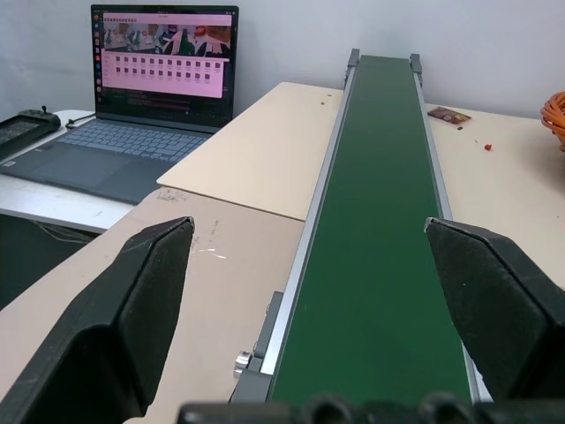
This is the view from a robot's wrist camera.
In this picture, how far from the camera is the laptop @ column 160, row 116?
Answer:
Around 688 millimeters.
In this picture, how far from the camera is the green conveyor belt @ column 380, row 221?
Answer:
Around 224 millimeters.
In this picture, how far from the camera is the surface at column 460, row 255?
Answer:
Around 85 millimeters.
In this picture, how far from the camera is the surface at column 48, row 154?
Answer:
Around 596 millimeters.
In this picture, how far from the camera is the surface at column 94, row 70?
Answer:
Around 715 millimeters.
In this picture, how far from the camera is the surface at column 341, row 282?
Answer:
Around 182 millimeters.
